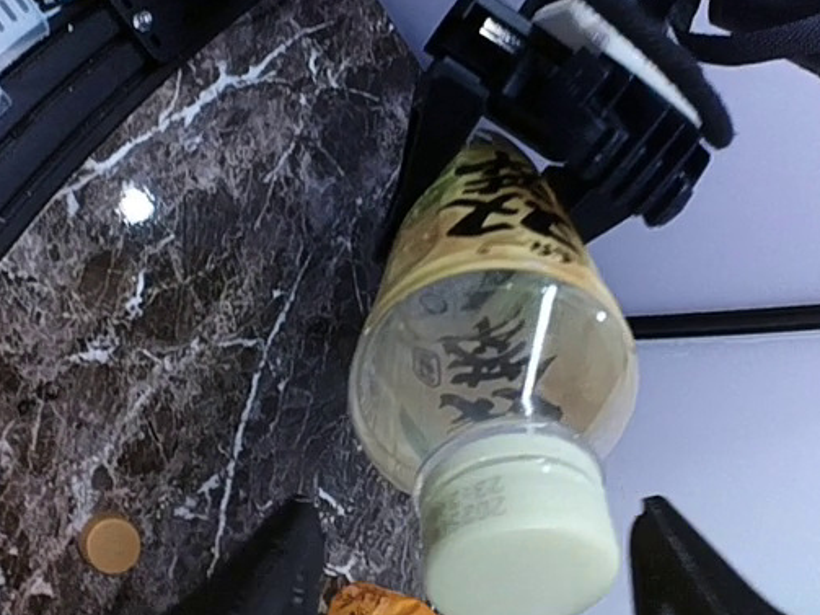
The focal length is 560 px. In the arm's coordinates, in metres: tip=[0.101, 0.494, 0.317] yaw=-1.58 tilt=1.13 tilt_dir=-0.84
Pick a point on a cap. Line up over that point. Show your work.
Cap: pixel (515, 522)
Where the gripper would land: (46, 390)
Gap right in the picture ≈ -0.022 m, ignoring height (the point only appears right of the landing spot because of the viewpoint)
Gap up in the picture ≈ 0.009 m, ignoring height (the point only appears below the landing spot because of the viewpoint)
Picture right, in the arm's axes = (cos(yaw), sin(yaw)) = (cos(-1.58), sin(-1.58)) = (-0.009, -1.000)
Picture up, in the arm's axes = (-sin(yaw), cos(yaw)) = (1.000, -0.009)
Move = gap right × picture right + gap up × picture up = -0.022 × (-0.009, -1.000) + 0.009 × (1.000, -0.009) = (0.009, 0.022) m
New position = tip + move = (0.101, 0.494) + (0.009, 0.022) = (0.110, 0.516) m
Length of the move = √(0.009² + 0.022²) = 0.024 m
Lined up before the move (within 0.02 m)? 0.024 ≥ 0.02, so no
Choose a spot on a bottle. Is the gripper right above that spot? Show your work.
Bottle: pixel (494, 389)
Where the gripper would land: (46, 390)
Gap right in the picture ≈ -0.002 m
Gap up in the picture ≈ 0.026 m
Picture right, in the arm's axes = (cos(yaw), sin(yaw)) = (cos(-1.58), sin(-1.58)) = (-0.009, -1.000)
Picture up, in the arm's axes = (-sin(yaw), cos(yaw)) = (1.000, -0.009)
Move = gap right × picture right + gap up × picture up = -0.002 × (-0.009, -1.000) + 0.026 × (1.000, -0.009) = (0.026, 0.002) m
New position = tip + move = (0.101, 0.494) + (0.026, 0.002) = (0.127, 0.496) m
Length of the move = √(0.026² + 0.002²) = 0.026 m
Lined up (within 0.02 m)? 0.026 ≥ 0.02, so no
